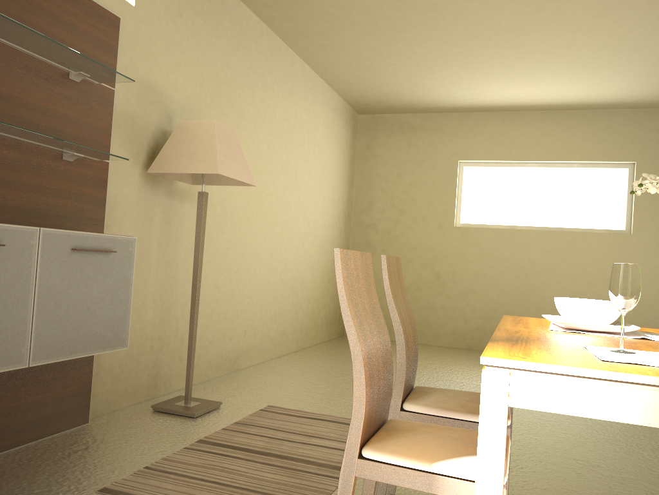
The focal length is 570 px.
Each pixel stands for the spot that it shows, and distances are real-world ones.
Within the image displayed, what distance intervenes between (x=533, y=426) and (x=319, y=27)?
142 inches

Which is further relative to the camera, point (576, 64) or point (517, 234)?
point (517, 234)

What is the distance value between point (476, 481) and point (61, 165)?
2.48 m

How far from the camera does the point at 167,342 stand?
3.86m

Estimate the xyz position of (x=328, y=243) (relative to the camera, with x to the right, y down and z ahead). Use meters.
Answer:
(-0.01, -0.04, 6.86)

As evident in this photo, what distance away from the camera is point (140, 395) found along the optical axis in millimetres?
3616

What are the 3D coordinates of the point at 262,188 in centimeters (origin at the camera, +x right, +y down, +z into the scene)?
(-60, -53, 510)

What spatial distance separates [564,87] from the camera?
20.0 feet

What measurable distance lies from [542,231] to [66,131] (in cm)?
563

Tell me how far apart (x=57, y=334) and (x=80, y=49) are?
1.47m

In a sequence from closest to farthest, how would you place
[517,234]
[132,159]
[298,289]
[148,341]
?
1. [132,159]
2. [148,341]
3. [298,289]
4. [517,234]

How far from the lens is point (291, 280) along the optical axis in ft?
19.2

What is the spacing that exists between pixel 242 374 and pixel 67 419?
185 cm

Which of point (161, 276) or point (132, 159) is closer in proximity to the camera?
point (132, 159)

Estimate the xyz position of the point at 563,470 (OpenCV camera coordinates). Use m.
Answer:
(1.19, 1.13, 2.91)

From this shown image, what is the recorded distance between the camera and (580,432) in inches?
144

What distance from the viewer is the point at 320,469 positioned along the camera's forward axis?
268 centimetres

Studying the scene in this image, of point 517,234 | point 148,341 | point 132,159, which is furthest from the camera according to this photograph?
point 517,234

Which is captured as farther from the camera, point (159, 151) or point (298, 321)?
point (298, 321)

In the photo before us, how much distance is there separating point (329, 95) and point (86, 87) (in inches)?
156

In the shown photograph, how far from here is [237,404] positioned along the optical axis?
376 cm

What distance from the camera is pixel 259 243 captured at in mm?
5099

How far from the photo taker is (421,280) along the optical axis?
290 inches
